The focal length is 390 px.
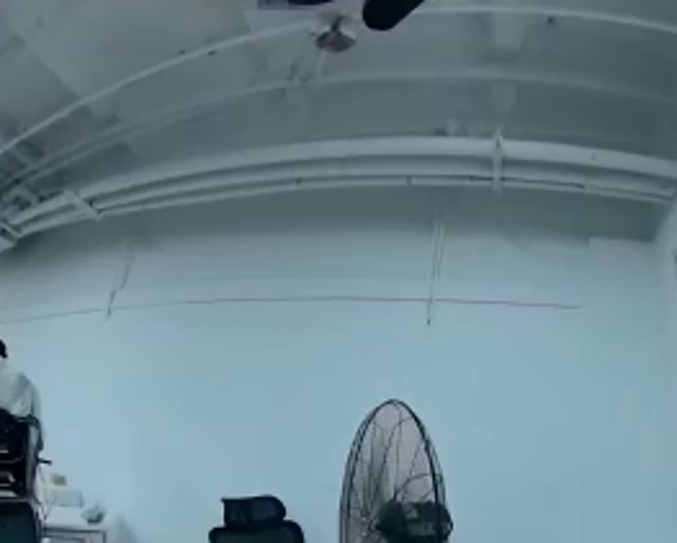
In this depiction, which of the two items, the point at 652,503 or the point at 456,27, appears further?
the point at 456,27

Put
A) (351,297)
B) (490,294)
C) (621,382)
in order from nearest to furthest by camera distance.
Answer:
(621,382) < (490,294) < (351,297)

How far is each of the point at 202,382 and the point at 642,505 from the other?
276.6cm

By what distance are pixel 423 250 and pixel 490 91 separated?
4.152ft

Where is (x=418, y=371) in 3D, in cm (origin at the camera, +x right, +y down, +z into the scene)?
(42.2, 55.1, 213.0)

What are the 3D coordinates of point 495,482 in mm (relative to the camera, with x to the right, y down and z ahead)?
(731, 1061, 1664)

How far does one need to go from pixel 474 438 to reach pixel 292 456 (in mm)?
1065

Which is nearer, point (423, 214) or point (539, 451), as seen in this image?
point (539, 451)

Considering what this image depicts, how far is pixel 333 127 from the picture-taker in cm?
299.5

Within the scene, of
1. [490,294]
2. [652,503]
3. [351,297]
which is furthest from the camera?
[351,297]

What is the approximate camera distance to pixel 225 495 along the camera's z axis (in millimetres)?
2252

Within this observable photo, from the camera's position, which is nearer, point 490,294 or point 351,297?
point 490,294

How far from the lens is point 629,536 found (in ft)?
3.996

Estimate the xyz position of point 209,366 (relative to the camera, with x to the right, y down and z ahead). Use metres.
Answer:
(-0.863, 0.580, 2.685)

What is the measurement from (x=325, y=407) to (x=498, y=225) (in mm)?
1567

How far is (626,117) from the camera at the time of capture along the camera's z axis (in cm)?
226.7

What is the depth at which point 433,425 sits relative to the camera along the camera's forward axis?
194.4cm

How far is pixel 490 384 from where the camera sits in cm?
193.4

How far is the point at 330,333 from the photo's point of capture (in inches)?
96.64

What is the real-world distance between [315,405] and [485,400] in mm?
987

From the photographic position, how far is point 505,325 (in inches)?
81.62

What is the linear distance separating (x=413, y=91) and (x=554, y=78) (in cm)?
107.4

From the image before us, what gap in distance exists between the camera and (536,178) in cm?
201.4
